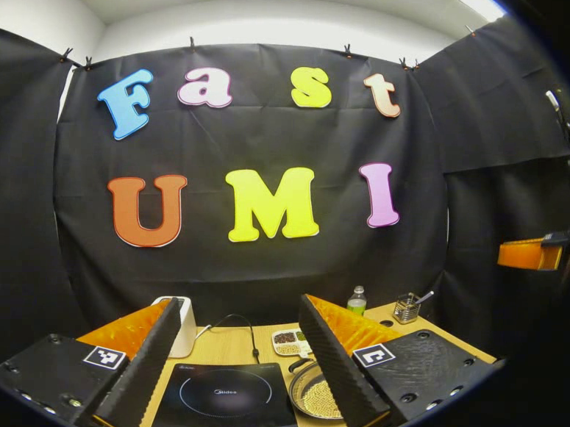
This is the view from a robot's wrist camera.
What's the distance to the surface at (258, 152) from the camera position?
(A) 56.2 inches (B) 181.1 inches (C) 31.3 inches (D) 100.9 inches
(C)
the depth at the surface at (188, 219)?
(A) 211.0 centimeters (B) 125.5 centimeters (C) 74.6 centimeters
(C)
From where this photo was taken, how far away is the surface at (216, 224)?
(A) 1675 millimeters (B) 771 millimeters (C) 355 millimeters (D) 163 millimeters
(B)
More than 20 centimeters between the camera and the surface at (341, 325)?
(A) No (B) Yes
(A)
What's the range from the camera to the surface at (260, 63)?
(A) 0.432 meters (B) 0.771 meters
(B)
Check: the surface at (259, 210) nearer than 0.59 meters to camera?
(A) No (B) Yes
(A)
